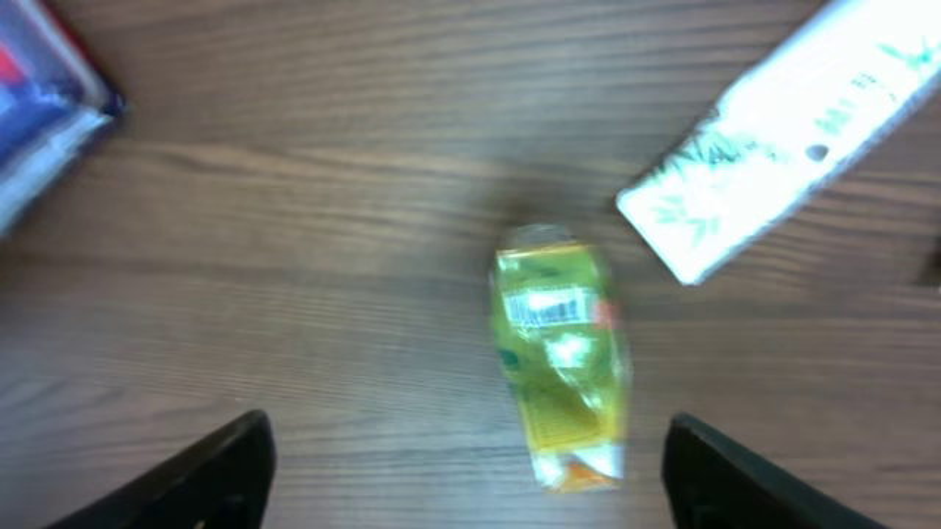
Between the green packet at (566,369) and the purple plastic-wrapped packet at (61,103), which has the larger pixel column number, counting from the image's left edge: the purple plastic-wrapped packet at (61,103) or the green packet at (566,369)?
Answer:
the green packet
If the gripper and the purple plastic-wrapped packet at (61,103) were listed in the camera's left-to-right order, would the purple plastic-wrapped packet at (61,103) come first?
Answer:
yes
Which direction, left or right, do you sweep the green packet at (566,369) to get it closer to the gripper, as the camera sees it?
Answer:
left
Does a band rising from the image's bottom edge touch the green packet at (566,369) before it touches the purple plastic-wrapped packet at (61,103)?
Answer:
yes
